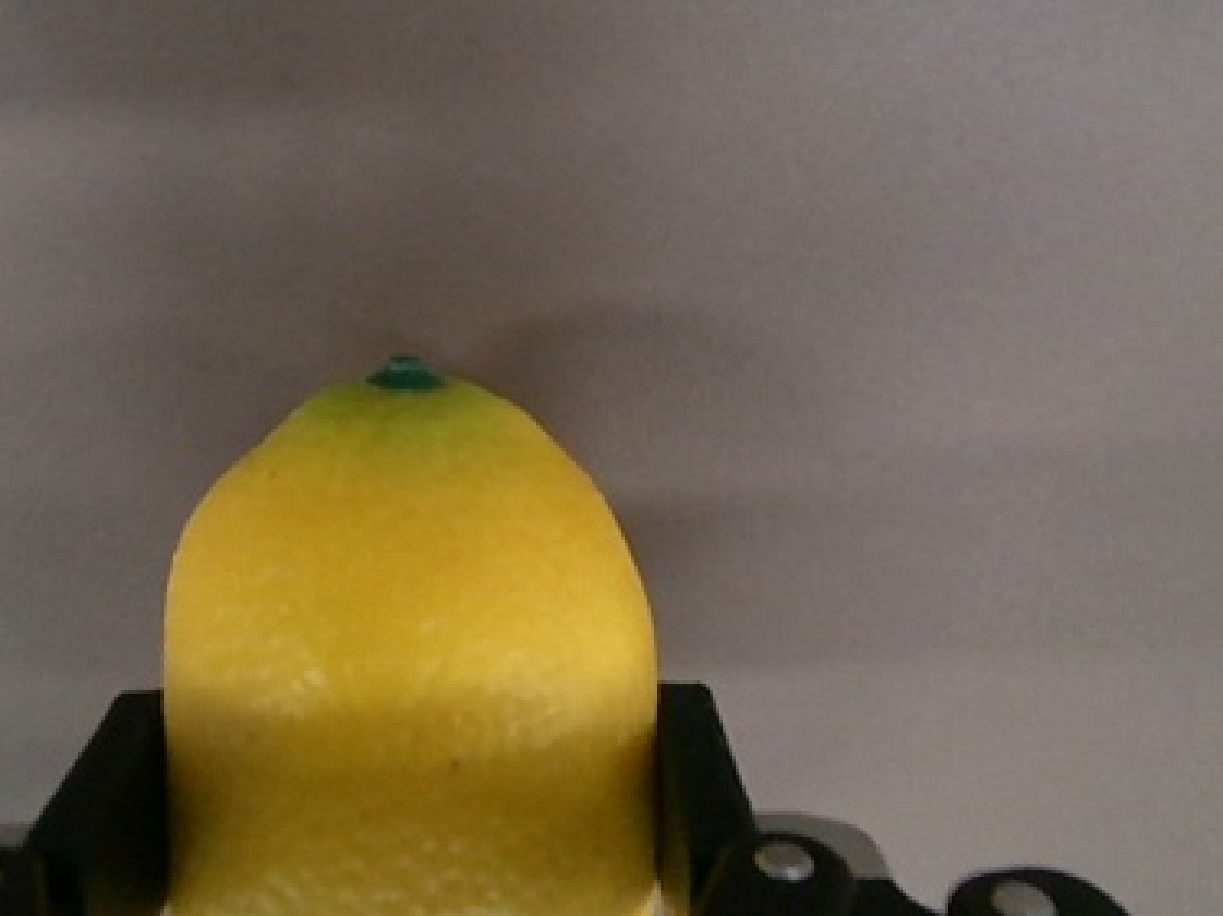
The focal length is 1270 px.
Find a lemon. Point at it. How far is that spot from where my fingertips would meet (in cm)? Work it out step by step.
Where the fingertips would meet: pixel (412, 744), depth ≈ 16.4 cm
Lemon: pixel (410, 629), depth ≈ 13.1 cm
Forward = object depth - fingertip depth = 13.1 - 16.4 = -3.3 cm
Right of the fingertips ≈ 0.2 cm
Down from the fingertips ≈ -2.4 cm
Distance = sqrt(forward^2 + right^2 + down^2) = sqrt((-3.3)^2 + 0.2^2 + (-2.4)^2) = 4.1 cm
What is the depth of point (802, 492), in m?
0.181
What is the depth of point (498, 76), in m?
0.162
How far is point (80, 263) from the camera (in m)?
0.171
